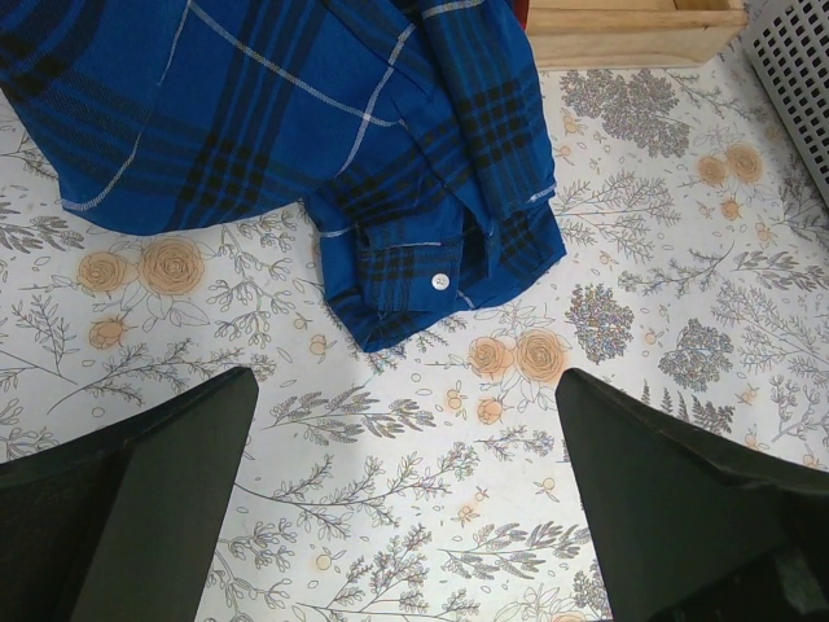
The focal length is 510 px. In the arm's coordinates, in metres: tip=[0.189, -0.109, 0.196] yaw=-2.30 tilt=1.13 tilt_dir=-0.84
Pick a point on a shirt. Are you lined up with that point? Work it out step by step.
Shirt: pixel (176, 113)
Spot straight below the gripper: (342, 412)
Offset right in the image ≈ -0.088 m
Offset up in the image ≈ 0.116 m
Image right, in the arm's axes = (cos(yaw), sin(yaw)) = (cos(-2.30), sin(-2.30)) = (-0.666, -0.746)
Image up, in the arm's axes = (-sin(yaw), cos(yaw)) = (0.746, -0.666)
Move = offset right * image right + offset up * image up = -0.088 * (-0.666, -0.746) + 0.116 * (0.746, -0.666) = (0.145, -0.012) m
New position = tip + move = (0.189, -0.109) + (0.145, -0.012) = (0.334, -0.121) m
Distance to move = sqrt(0.145^2 + (-0.012)^2) = 0.145 m
Lined up (within 0.02 m)? 0.145 >= 0.02, so no
